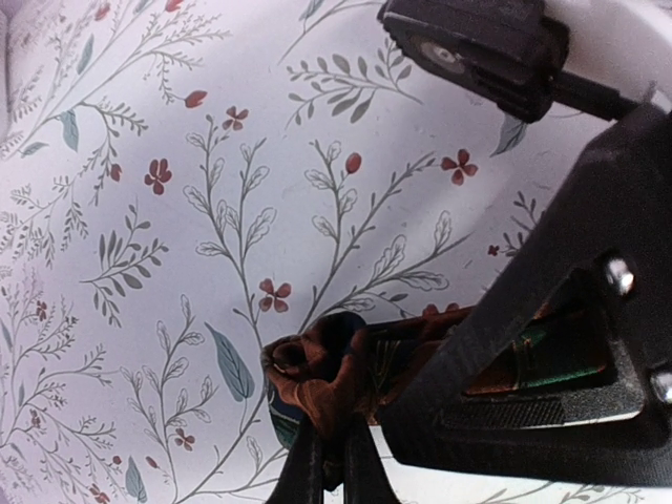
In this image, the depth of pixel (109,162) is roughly 15.9 cm.
